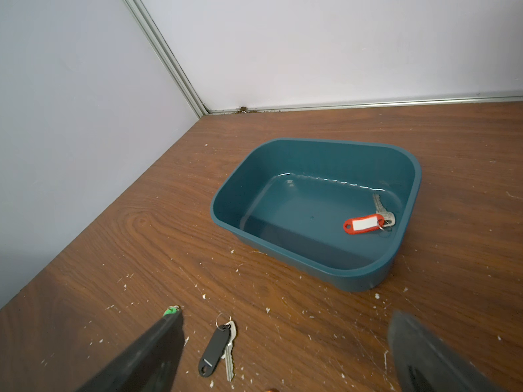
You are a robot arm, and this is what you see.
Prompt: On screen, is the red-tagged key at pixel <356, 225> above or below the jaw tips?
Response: above

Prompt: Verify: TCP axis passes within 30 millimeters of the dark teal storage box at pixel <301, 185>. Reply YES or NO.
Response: NO

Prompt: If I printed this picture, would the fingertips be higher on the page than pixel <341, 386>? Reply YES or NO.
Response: YES

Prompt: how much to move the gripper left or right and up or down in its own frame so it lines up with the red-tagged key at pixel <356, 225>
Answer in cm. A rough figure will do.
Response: right by 10 centimeters and down by 7 centimeters

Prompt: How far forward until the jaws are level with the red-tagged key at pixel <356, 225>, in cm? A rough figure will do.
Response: about 18 centimeters

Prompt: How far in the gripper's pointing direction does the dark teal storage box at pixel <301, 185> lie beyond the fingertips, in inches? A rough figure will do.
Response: about 11 inches

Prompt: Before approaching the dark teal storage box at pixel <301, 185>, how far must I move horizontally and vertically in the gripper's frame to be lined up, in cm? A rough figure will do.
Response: right by 4 centimeters and down by 6 centimeters

